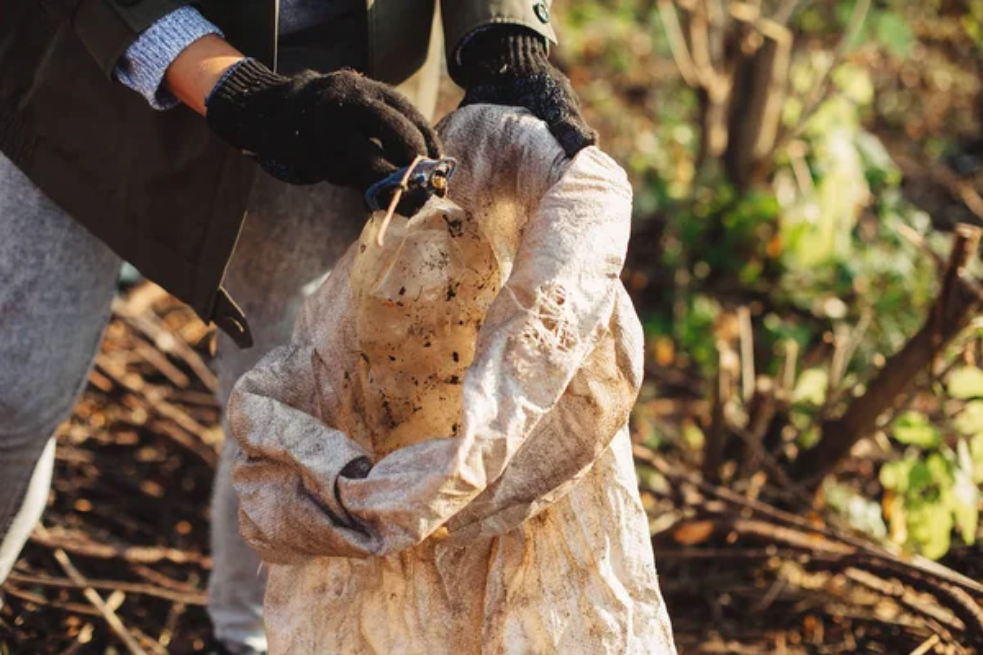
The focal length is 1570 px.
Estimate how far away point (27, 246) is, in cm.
128.3
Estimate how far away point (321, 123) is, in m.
1.115
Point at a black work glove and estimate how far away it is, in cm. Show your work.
Position in the image: (320, 125)
Edges: (208, 105), (441, 148)
Span in the image = √((441 - 208)² + (148 - 105)²) = 237 px
Actual span ≈ 17.0 cm
Depth = focal length · actual span / span in the image = 1570 · 17.0 / 237 = 112.6 cm
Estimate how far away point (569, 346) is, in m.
1.065
